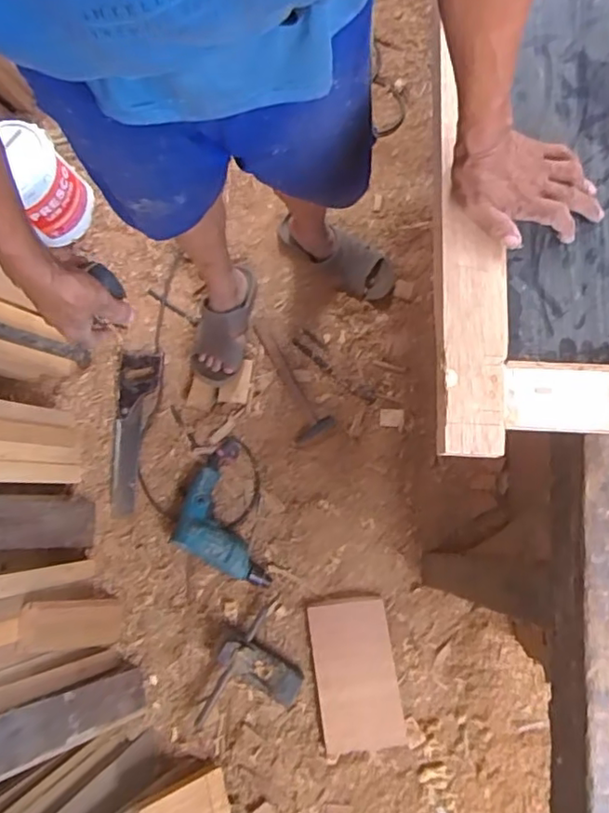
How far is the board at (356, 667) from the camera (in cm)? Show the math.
Endpoints: (342, 598), (368, 753)
True size ≈ 30.3 cm
Apparent size = √((368 − 342)² + (753 − 598)²) = 157 px
Focal length ≈ 590 px
Distance = focal length × true size / apparent size = 590 × 30.3 / 157 = 113.9 cm
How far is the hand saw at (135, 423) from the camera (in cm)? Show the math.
Endpoints: (142, 352), (126, 516)
True size ≈ 35.0 cm
Apparent size = √((142 − 126)² + (516 − 352)²) = 165 px
Distance = focal length × true size / apparent size = 590 × 35.0 / 165 = 125.2 cm
